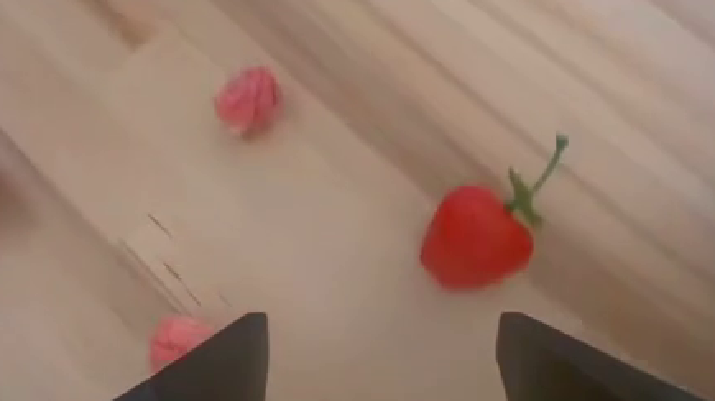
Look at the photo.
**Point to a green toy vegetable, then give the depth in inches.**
I can't spot any green toy vegetable.

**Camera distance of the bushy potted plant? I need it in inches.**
This image doesn't seem to have a bushy potted plant in it.

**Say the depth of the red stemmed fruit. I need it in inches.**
The red stemmed fruit sits about 8.0in away.

